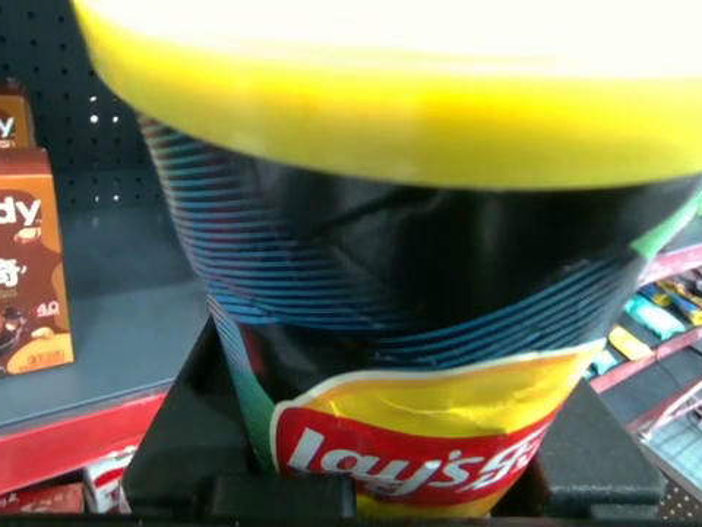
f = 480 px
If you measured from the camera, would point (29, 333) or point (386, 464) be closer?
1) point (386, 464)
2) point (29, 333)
1
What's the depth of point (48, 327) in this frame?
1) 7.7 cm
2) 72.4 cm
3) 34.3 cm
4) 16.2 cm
3
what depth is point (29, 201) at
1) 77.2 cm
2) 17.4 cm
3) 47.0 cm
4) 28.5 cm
4
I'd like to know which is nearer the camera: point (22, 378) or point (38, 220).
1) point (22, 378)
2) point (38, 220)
2
